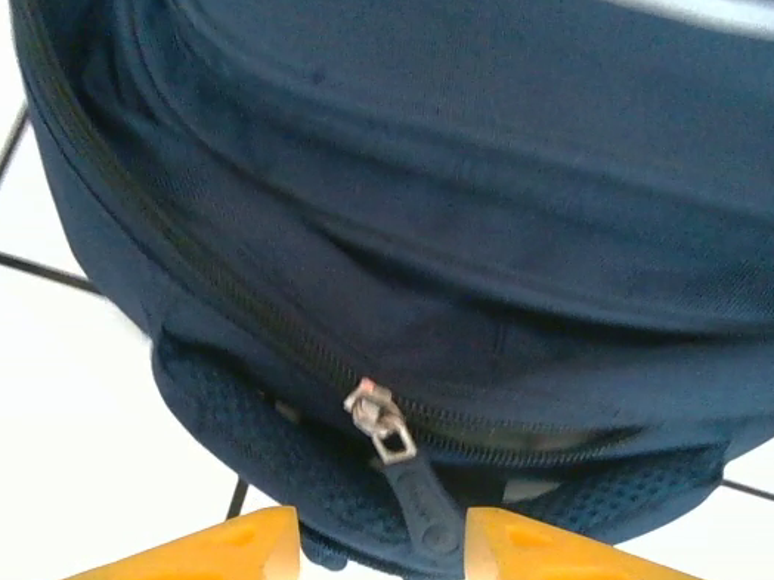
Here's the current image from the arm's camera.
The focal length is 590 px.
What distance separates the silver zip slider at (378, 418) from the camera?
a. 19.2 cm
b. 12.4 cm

b

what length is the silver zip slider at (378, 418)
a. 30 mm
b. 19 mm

b

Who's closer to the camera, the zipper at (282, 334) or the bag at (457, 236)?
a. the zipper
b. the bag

a

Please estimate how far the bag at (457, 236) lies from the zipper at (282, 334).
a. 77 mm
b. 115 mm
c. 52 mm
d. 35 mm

c

